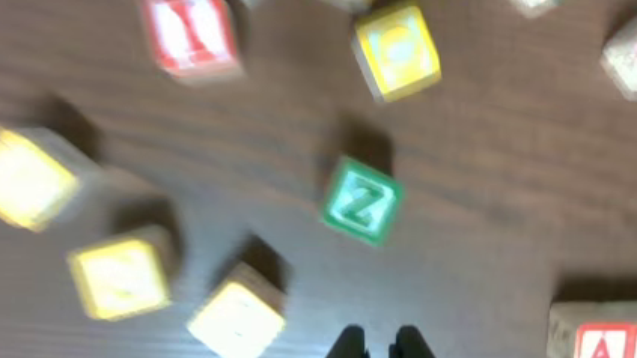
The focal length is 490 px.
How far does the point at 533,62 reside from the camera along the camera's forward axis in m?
0.241

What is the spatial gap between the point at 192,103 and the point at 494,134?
0.151 m

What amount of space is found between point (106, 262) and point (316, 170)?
10.1 centimetres

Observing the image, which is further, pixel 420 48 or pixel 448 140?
pixel 448 140

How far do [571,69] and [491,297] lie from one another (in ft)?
0.420

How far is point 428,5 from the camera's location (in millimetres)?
237

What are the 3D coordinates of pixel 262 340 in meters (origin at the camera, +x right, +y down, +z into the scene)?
(-0.024, 0.073, 0.224)

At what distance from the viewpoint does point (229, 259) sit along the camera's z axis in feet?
0.821

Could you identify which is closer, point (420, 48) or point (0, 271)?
point (420, 48)

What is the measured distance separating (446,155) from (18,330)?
22.6 cm

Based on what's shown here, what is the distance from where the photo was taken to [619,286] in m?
0.256

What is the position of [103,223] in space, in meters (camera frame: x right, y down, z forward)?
(-0.102, 0.021, 0.247)

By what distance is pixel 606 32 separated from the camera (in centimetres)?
24.0

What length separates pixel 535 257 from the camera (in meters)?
0.253

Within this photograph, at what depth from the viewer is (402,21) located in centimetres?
20.9

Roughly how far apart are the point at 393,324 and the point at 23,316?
181 millimetres

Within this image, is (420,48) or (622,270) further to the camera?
(622,270)

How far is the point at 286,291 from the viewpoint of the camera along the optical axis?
25.3 centimetres

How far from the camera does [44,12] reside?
236 mm

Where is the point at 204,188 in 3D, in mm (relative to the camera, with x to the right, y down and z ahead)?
(-54, 5, 246)

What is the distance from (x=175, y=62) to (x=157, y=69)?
0.034 m
